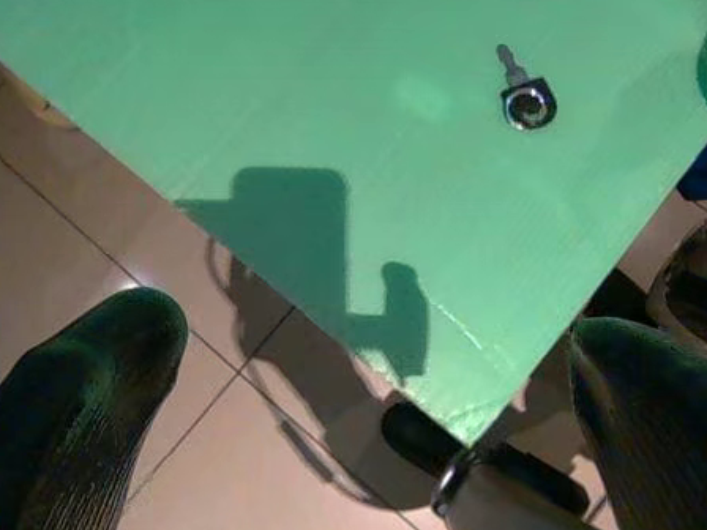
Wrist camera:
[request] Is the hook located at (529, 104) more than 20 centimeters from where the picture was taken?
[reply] Yes
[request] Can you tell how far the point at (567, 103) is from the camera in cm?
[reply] 27.7
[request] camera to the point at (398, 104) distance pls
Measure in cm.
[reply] 27.6
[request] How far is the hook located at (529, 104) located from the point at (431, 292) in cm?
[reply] 9.1
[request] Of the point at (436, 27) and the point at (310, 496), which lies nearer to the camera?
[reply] point at (436, 27)
